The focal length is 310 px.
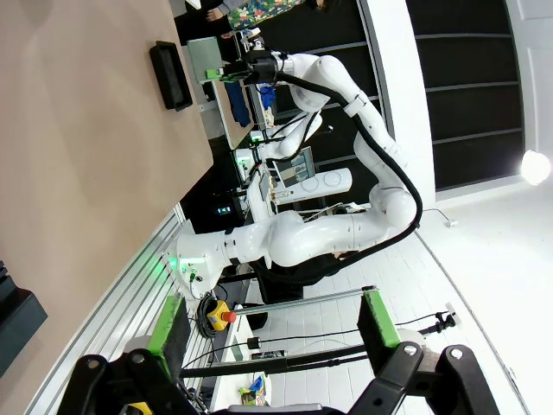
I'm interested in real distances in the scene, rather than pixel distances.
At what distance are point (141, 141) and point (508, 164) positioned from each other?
252.28 inches

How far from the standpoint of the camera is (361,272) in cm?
382.3

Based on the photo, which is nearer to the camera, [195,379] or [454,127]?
[195,379]

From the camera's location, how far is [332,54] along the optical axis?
166.80 inches

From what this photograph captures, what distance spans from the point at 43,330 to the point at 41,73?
12.44 inches

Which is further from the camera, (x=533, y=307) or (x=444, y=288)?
(x=444, y=288)

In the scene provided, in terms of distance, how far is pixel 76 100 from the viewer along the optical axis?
0.38 meters

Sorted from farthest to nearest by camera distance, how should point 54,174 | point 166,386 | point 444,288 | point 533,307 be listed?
point 444,288, point 533,307, point 54,174, point 166,386

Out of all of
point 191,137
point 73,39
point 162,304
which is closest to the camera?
point 73,39

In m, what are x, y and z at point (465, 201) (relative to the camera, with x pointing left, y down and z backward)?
(-3.232, -0.192, -4.674)

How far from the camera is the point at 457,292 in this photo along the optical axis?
2.91 metres

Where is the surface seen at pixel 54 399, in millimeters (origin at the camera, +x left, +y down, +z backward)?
(354, 297, -342)

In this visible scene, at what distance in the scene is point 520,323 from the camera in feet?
7.35

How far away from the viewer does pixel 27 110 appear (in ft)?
0.91

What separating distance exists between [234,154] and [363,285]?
245.8cm

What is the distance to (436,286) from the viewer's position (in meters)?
3.16

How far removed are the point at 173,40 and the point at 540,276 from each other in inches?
159.95

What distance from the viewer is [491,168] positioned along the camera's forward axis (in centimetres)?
483.3

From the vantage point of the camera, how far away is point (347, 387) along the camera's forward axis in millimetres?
2317

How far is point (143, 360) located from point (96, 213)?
1.213ft

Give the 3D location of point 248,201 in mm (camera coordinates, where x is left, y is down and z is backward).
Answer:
(187, -77, -2129)

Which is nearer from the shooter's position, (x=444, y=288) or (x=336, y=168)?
(x=444, y=288)

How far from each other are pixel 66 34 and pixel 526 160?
136.28 inches
